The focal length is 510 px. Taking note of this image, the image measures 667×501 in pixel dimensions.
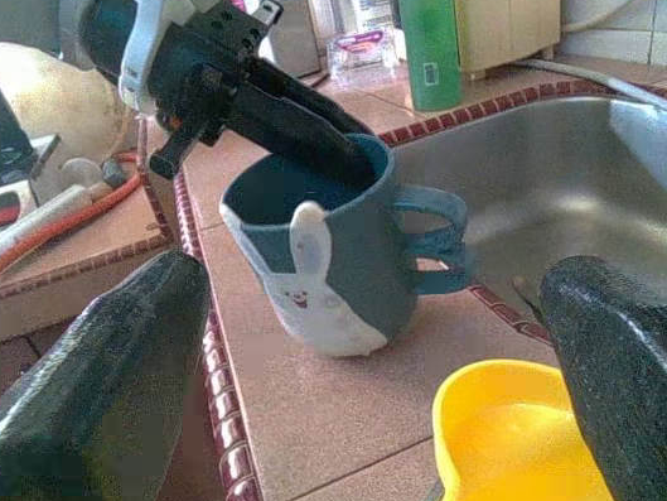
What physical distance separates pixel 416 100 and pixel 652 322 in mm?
567

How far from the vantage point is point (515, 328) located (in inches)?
10.06

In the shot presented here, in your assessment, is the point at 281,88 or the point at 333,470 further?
the point at 281,88

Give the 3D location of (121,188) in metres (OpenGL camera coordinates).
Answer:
(-0.363, 0.106, -0.876)

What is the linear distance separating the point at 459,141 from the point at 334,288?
1.322 feet

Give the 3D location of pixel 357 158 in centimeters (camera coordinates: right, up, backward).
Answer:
(1.2, 4.5, -24.7)

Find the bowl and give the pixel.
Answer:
(527, 481)

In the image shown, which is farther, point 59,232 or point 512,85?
point 59,232

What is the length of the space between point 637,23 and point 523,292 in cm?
34.1

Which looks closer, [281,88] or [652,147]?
[281,88]

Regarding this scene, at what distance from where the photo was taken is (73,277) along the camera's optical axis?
2.275 feet

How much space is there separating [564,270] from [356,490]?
14.8 cm

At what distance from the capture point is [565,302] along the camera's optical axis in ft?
0.283

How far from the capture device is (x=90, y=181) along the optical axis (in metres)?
0.903

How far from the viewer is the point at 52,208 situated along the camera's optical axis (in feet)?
2.528

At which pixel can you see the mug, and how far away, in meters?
(341,260), 0.211 meters

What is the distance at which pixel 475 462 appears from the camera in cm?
14.2

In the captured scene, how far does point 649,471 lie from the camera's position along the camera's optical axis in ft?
0.217

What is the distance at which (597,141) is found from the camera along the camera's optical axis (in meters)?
0.562
